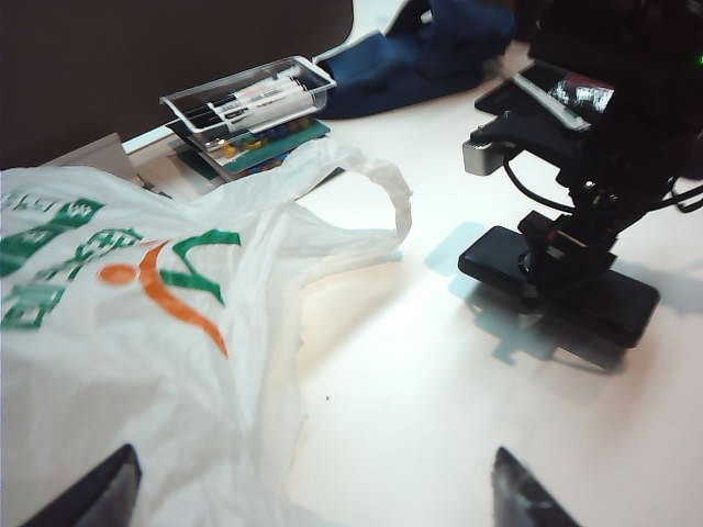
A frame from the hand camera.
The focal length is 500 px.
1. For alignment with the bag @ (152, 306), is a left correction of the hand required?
yes
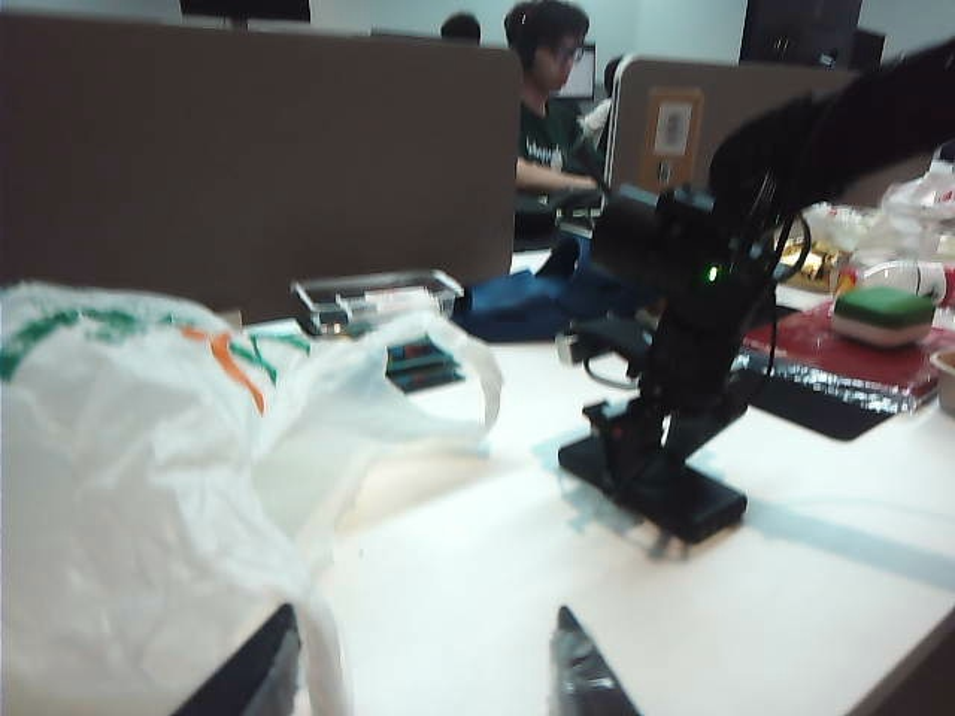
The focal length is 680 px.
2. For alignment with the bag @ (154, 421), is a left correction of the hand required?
yes
